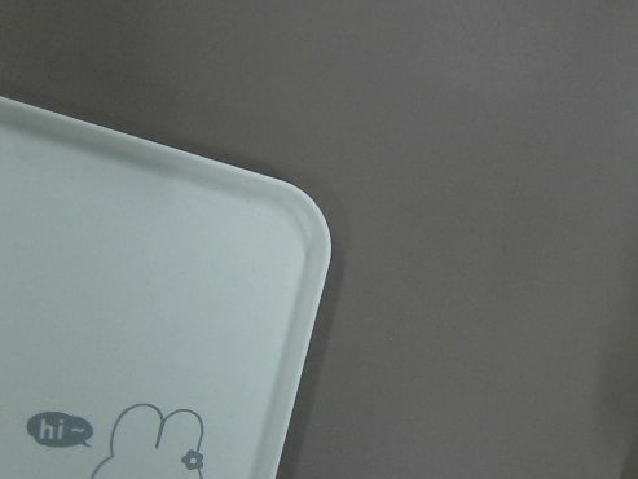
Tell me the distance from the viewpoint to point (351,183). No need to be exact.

32 centimetres

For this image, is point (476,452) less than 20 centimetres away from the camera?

no

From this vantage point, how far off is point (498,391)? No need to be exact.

34 centimetres

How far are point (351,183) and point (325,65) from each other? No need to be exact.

6 centimetres

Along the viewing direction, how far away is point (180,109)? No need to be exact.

30 centimetres

